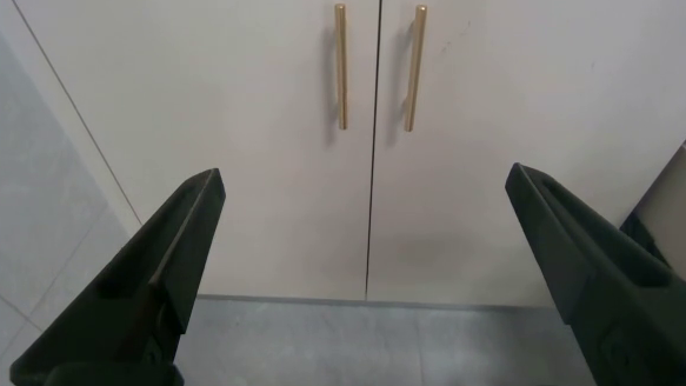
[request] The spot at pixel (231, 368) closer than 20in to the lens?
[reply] No.
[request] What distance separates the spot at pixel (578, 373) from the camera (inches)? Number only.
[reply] 29.1
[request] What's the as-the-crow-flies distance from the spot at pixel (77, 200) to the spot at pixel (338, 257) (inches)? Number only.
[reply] 18.8
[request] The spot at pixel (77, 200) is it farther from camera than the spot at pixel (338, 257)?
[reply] No.
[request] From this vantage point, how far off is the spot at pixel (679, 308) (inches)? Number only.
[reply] 3.0
